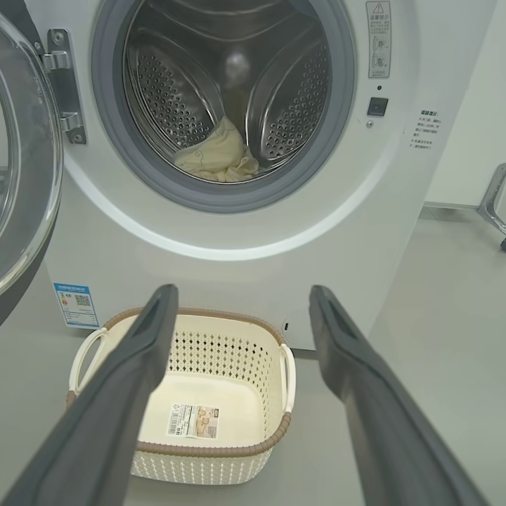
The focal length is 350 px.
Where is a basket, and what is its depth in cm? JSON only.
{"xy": [231, 366], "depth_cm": 60.8}
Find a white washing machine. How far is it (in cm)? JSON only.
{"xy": [334, 76], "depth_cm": 40.9}
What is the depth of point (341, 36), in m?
0.385
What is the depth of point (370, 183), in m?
0.469
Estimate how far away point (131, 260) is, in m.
0.571
